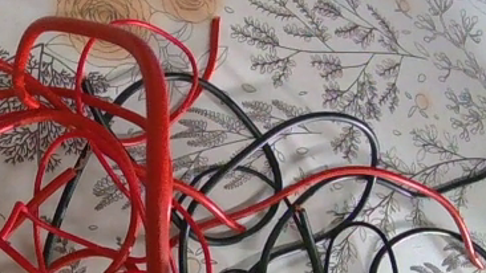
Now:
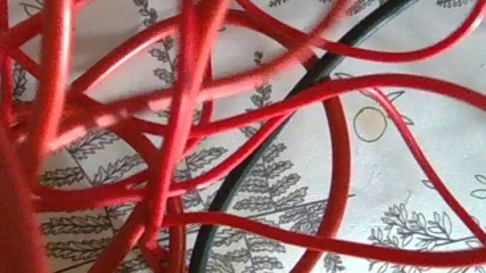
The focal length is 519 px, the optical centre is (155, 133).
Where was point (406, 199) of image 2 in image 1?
out of view
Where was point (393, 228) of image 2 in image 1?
out of view
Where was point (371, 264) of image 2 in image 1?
out of view
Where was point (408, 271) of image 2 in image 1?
out of view
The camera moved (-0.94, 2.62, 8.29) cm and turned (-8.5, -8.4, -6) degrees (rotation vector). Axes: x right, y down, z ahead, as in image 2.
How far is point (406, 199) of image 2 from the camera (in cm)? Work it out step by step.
Match in image 1: out of view, so can't triangulate
Depth by eye ≈ 11.5 cm
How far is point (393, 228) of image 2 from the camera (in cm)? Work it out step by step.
Match in image 1: out of view, so can't triangulate
Depth by eye ≈ 11.4 cm
